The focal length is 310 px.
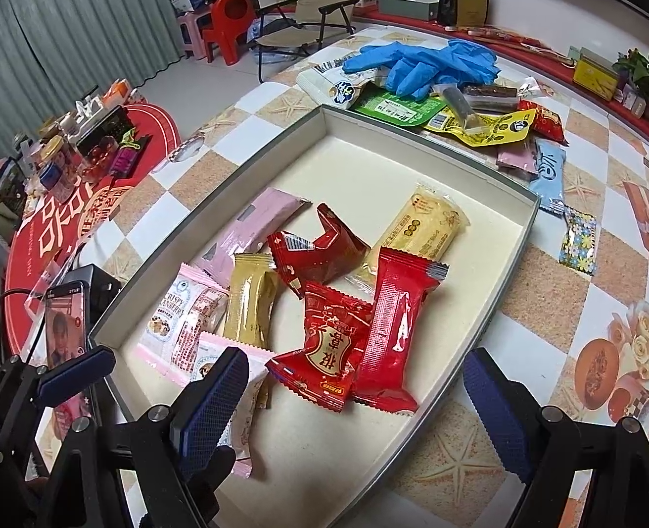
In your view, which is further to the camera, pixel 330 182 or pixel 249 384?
pixel 330 182

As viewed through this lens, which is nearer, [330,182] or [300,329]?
[300,329]

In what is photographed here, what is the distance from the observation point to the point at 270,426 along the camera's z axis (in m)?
0.161

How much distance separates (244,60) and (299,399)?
2202 millimetres

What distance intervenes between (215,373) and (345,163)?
209mm

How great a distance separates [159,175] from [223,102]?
1.441 meters

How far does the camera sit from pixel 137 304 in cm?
20.7

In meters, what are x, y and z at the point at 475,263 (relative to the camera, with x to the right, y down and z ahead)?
(0.101, -0.001, 0.187)

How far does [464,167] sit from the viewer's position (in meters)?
0.200

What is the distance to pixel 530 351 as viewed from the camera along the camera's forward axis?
0.154 meters

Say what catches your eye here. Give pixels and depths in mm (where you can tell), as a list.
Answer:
- yellow cracker packet (422, 231): 189 mm
- shallow cream tray (377, 166): 245 mm
- light blue packet (547, 170): 202 mm
- phone (62, 325)
- floral packet (580, 238): 172 mm
- gold packet (250, 305): 183 mm

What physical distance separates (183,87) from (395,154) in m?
2.139

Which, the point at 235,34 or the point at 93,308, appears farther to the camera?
the point at 235,34

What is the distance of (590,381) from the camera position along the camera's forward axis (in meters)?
0.132

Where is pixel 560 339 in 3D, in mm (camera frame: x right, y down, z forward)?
(153, 50, 152)

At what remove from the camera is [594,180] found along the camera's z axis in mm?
204

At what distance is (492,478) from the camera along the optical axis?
0.404 feet

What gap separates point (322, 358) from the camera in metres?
0.154
